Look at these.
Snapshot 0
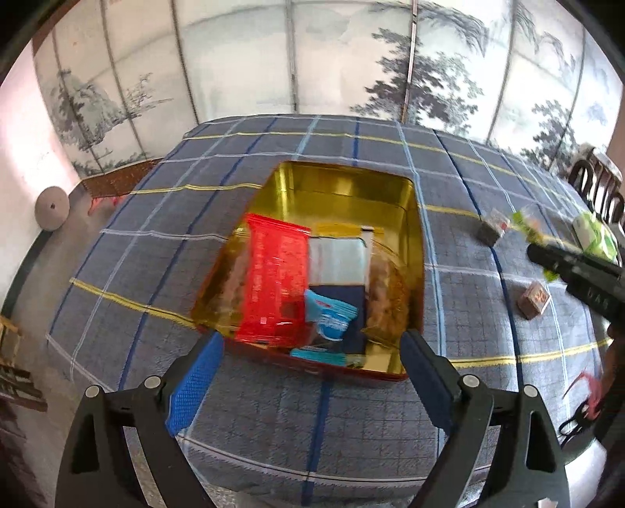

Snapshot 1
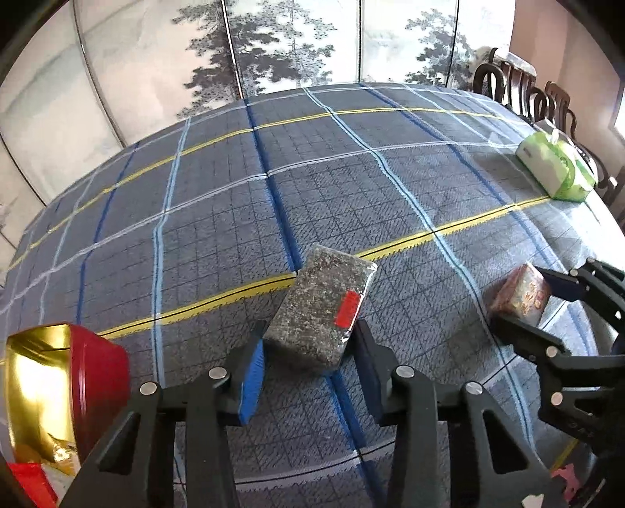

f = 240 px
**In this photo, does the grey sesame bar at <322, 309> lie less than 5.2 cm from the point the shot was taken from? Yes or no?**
no

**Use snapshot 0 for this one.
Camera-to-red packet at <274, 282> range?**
Its depth is about 18.4 cm.

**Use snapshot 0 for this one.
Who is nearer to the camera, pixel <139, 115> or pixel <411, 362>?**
Pixel <411, 362> is the nearer one.

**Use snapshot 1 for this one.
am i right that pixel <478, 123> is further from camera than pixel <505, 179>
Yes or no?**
yes

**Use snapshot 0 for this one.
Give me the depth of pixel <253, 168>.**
Approximately 37.8 cm.

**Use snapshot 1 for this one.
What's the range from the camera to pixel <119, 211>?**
Its depth is about 20.3 cm.

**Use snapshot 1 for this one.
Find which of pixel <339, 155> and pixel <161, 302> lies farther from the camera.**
It would be pixel <339, 155>.

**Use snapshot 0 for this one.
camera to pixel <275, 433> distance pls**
That's 15.5 cm.

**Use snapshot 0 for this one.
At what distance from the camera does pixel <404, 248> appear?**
The camera is 26.5 cm from pixel <404, 248>.

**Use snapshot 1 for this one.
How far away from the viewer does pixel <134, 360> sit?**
Looks like 12.0 cm.

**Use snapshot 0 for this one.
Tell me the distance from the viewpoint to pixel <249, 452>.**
It's 14.2 cm away.

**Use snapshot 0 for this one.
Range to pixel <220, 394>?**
I'd say 17.4 cm.

